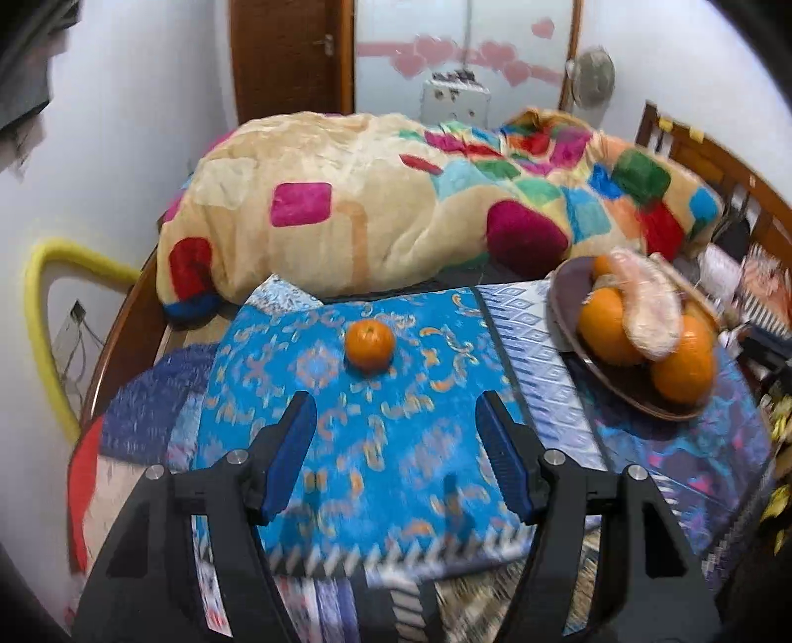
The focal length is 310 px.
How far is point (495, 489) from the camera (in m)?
0.14
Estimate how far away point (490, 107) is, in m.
1.58
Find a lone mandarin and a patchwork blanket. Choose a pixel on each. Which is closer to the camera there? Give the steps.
Lone mandarin: at (369, 344), depth: about 18.7 cm
Patchwork blanket: at (396, 198), depth: about 41.9 cm
Compare the depths: 18.7 < 41.9
Answer: lone mandarin
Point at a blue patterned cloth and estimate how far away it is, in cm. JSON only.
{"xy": [346, 445], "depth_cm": 16.2}
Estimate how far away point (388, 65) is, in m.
1.35
